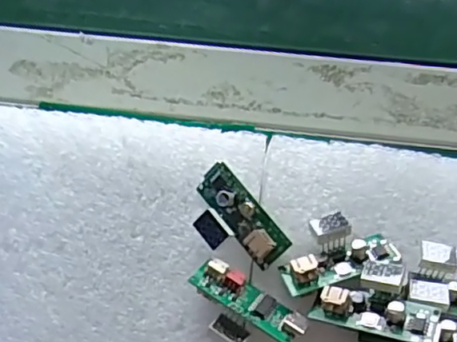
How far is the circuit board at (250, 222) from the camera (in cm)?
19.8
